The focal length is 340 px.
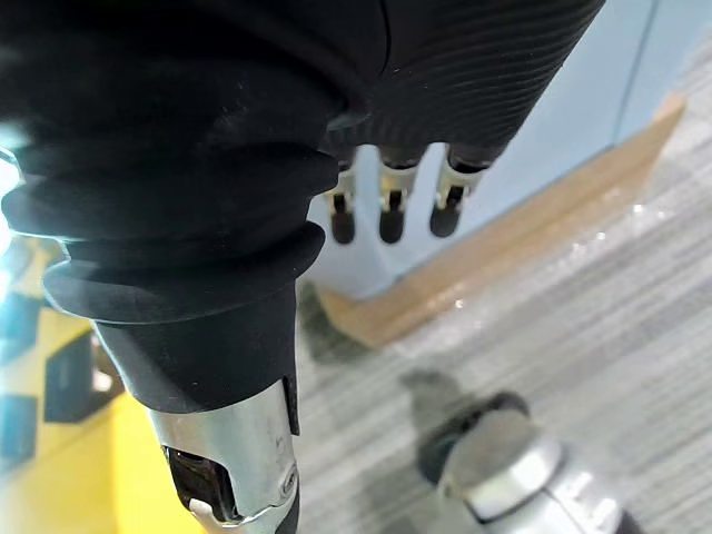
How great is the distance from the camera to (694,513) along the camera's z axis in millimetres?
404

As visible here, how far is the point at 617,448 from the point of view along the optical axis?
1.472 feet

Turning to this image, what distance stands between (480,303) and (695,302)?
28.2 centimetres

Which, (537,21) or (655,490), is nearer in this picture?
(537,21)

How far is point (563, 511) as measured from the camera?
0.600ft

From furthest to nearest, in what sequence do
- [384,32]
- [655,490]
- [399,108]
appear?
[655,490] > [399,108] > [384,32]

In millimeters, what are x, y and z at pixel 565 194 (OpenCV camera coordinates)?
(287, -115, 442)

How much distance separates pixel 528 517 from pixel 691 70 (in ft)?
2.533

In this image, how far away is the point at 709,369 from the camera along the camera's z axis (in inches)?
17.06

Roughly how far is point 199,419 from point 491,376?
1.755 feet

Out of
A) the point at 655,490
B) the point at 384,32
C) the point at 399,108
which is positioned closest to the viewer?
the point at 384,32

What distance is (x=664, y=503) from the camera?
42.0 cm

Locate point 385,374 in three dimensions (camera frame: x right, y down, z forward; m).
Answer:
(0.067, 0.163, 0.587)

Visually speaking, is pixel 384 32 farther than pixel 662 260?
No

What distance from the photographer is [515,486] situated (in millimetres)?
194

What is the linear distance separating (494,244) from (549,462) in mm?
336

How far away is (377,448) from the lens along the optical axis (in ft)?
1.824

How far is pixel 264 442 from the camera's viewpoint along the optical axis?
2.80 inches

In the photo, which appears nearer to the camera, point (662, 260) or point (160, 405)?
point (160, 405)

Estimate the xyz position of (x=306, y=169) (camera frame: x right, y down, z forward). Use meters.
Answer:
(-0.007, -0.019, 0.058)

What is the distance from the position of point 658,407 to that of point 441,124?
564mm

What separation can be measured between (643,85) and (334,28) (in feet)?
1.353

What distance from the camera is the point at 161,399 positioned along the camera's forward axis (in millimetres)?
62
